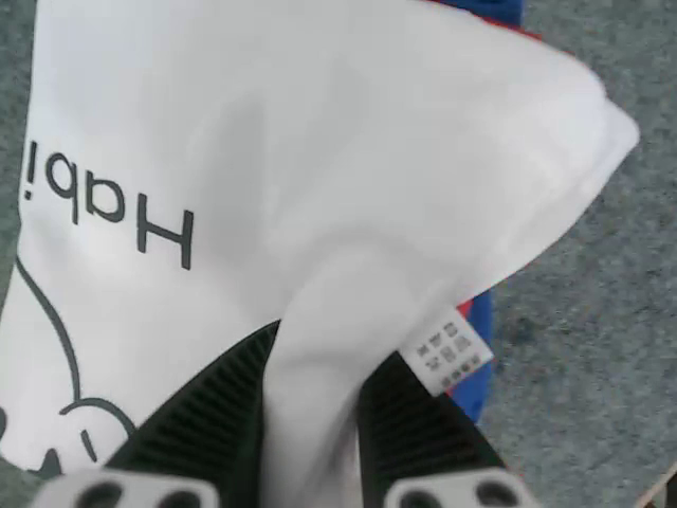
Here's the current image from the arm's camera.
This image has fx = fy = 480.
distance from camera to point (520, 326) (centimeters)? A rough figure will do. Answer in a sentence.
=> The distance between the lens and point (520, 326) is 21 cm.
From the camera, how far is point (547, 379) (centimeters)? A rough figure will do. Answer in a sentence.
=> The range from the camera to point (547, 379) is 21 cm.
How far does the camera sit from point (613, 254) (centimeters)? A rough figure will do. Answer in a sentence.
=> Along the camera's viewing axis, point (613, 254) is 20 cm out.
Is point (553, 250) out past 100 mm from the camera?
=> yes
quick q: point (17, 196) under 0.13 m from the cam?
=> no
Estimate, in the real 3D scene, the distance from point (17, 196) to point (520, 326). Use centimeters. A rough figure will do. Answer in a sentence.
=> A string stretched from point (17, 196) to point (520, 326) would measure 22 cm.
